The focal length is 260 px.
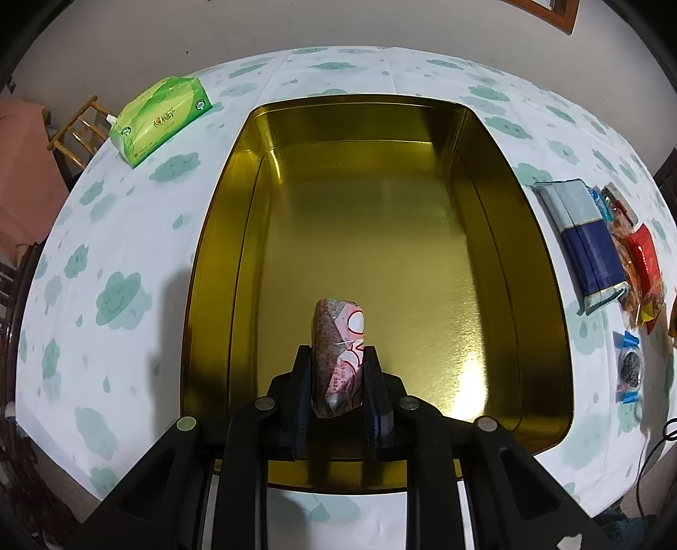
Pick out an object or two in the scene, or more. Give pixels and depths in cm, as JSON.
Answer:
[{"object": "gold tin", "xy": [533, 271], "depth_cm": 11.2}, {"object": "pink snack", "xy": [339, 360], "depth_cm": 10.4}]

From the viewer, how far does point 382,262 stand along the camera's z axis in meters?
0.16

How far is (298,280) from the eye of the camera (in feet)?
0.52

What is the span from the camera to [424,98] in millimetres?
153

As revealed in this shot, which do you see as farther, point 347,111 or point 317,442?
point 347,111

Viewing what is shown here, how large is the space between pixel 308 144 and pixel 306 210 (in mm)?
70

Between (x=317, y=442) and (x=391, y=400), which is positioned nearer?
(x=391, y=400)

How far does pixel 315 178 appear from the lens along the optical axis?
0.613ft

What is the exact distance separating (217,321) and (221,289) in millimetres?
18

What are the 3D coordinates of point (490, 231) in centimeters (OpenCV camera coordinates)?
(10.9, -4.0, 16.0)

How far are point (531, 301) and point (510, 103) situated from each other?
337 mm

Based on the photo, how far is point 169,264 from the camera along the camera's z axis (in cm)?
16.8

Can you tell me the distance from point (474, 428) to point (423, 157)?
201 mm

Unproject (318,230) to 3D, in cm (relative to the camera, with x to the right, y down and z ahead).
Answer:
(-1.3, -3.8, 16.9)

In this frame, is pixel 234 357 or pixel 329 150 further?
pixel 329 150

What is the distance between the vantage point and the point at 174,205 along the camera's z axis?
0.19 meters

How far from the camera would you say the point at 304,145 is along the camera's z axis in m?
0.20

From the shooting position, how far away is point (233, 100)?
0.26 m
